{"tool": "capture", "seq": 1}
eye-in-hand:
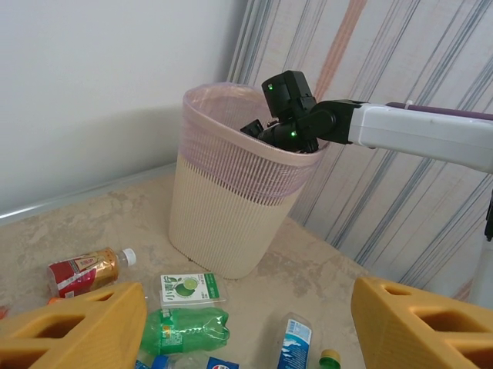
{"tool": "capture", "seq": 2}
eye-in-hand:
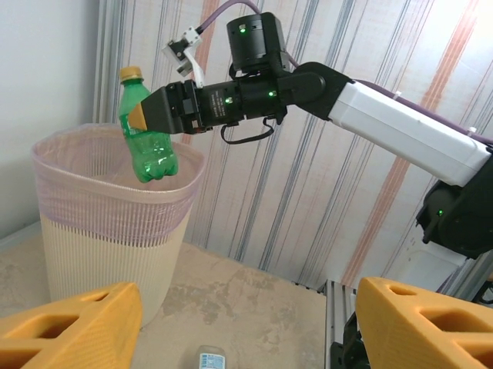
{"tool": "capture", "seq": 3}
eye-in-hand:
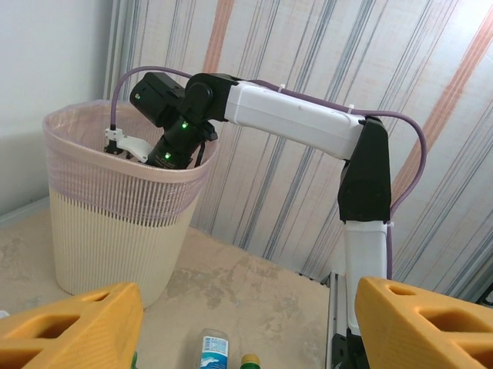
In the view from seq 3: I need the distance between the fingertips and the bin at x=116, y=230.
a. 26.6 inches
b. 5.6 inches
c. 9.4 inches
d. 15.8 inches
d
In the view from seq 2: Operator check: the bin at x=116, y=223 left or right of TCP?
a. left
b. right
a
